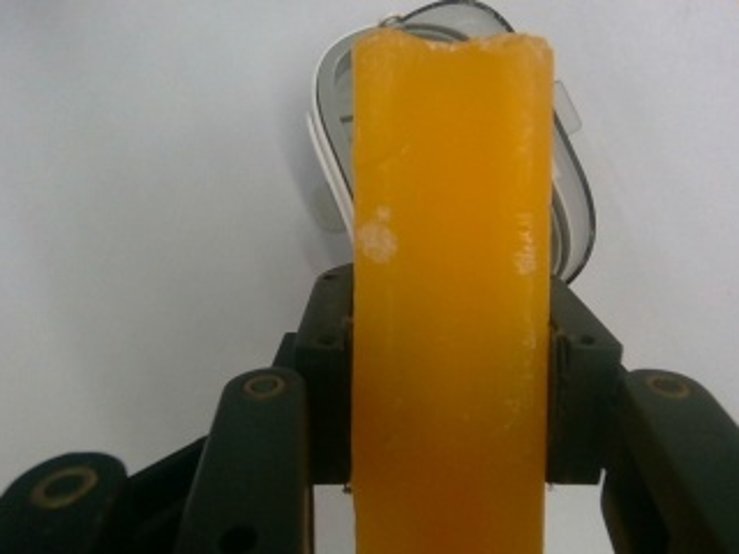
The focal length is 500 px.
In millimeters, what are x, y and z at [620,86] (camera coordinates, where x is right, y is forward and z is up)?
(126, 245, 96)

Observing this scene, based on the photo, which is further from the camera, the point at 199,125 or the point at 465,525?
the point at 199,125

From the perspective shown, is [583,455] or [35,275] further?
[35,275]

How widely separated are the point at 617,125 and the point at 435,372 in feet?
0.727

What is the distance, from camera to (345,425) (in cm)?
8.0

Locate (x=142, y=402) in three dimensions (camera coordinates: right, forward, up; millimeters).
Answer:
(-98, 221, -55)

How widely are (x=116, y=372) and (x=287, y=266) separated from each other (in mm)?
87

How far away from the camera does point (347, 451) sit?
8.1cm

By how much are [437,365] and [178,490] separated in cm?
3.9

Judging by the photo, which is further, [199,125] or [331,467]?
[199,125]

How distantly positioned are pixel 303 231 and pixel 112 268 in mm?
86

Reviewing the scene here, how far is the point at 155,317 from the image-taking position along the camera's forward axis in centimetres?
22.6

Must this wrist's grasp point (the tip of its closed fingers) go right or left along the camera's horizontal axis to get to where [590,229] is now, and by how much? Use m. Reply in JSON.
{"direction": "right", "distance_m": 0.064}

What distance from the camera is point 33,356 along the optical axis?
0.731ft

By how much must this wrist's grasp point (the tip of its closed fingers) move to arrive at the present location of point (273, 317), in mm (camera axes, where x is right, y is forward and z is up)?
(-56, 115, -12)

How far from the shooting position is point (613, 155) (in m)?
0.241

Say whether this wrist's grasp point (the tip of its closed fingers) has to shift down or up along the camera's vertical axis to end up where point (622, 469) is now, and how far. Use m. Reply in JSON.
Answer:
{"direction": "down", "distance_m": 0.021}

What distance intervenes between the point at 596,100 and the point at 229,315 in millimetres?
205

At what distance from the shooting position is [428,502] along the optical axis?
0.076 metres

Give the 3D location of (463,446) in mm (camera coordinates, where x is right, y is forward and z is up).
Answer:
(14, 75, -26)

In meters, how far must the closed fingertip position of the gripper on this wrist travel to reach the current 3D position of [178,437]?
0.157

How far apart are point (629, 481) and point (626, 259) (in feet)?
0.634

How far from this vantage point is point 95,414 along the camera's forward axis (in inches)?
8.67

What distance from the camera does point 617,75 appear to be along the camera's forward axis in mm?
246

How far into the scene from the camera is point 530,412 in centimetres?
7.5
